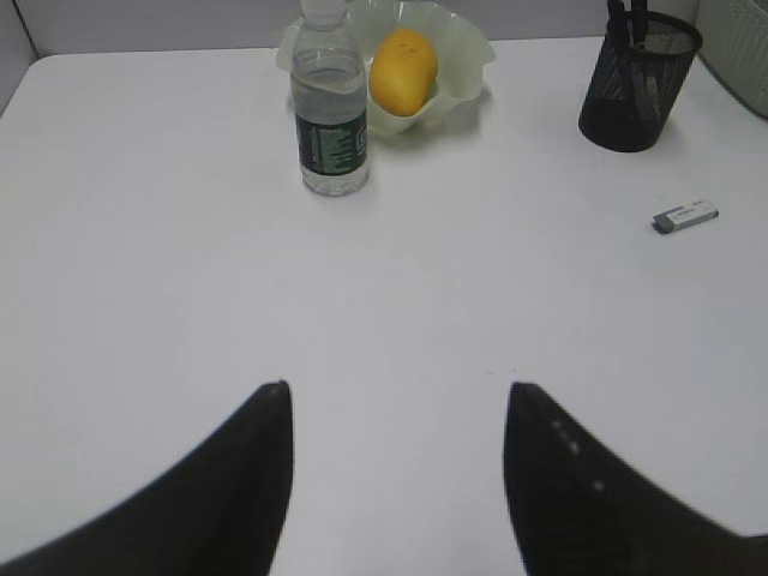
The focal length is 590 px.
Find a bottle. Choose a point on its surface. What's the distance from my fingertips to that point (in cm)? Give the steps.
Where the fingertips would meet: pixel (395, 423), depth ≈ 12.0 cm
Bottle: pixel (330, 120), depth ≈ 45.3 cm
Forward = object depth - fingertip depth = 45.3 - 12.0 = 33.3 cm
Right of the fingertips ≈ -4.3 cm
Down from the fingertips ≈ -14.4 cm
Total distance = √(forward² + right² + down²) = √(33.3² + (-4.3)² + (-14.4)²) = 36.5 cm
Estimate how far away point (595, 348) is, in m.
0.415
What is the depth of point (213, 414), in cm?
37.4
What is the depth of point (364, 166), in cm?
50.9
